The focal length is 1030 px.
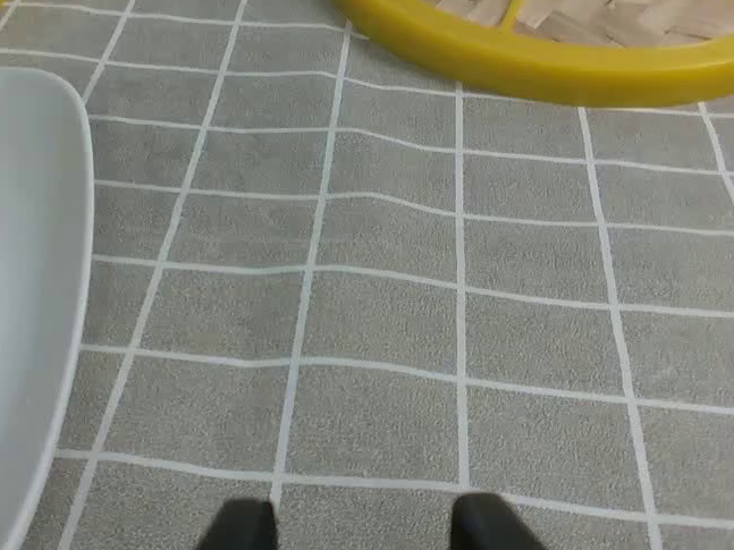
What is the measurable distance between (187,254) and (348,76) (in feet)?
0.423

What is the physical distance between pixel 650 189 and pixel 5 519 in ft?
0.837

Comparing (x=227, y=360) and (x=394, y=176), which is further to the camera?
(x=394, y=176)

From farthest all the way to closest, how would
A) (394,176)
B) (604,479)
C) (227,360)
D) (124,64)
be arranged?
1. (124,64)
2. (394,176)
3. (227,360)
4. (604,479)

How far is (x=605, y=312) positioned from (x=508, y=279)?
0.032 meters

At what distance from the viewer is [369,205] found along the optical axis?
1.183 ft

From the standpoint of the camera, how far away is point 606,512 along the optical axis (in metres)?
0.268

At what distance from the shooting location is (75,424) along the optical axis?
277 mm

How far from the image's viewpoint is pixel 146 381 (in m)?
0.291

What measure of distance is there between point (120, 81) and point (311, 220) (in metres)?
0.118

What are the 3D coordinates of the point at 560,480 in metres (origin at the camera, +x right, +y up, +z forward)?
(0.051, -0.055, 0.274)

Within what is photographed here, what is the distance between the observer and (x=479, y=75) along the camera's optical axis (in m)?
0.424

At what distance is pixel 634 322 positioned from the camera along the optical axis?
0.325m

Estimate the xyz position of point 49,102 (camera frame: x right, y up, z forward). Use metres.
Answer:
(-0.109, 0.059, 0.352)

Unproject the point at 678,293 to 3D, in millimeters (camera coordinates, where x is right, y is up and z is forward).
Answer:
(100, -6, 338)

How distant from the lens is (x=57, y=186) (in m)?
0.334

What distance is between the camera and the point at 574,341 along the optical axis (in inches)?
12.44

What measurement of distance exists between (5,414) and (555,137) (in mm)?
234

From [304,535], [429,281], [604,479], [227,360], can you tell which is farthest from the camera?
[429,281]

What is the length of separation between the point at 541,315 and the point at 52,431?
15.5 cm

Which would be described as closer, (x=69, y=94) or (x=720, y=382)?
(x=720, y=382)

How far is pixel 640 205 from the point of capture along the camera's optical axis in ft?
1.226

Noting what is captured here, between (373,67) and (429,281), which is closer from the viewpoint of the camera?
(429,281)
